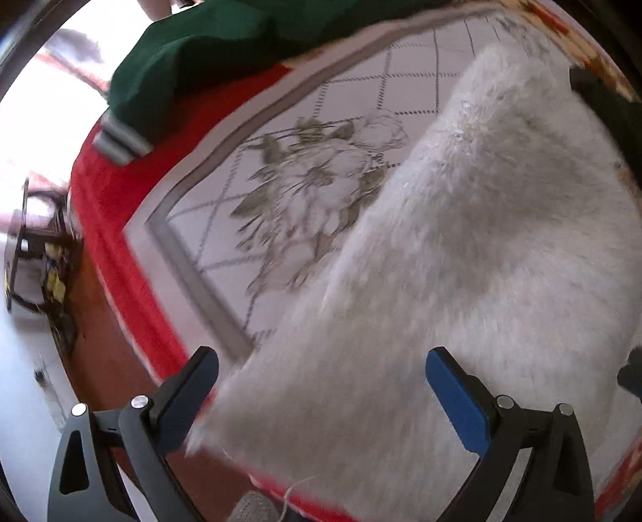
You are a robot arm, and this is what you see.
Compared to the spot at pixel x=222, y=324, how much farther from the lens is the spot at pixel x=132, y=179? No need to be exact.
49 mm, approximately.
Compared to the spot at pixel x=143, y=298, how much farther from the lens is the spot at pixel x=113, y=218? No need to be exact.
28 mm, approximately.
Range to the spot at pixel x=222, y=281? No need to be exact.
The depth is 171 mm.
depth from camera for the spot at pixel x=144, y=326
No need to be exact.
Roughly 179 mm from the viewpoint.
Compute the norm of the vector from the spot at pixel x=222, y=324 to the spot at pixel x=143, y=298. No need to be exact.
About 91 mm apart.
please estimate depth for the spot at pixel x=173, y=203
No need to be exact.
Looks like 194 mm.
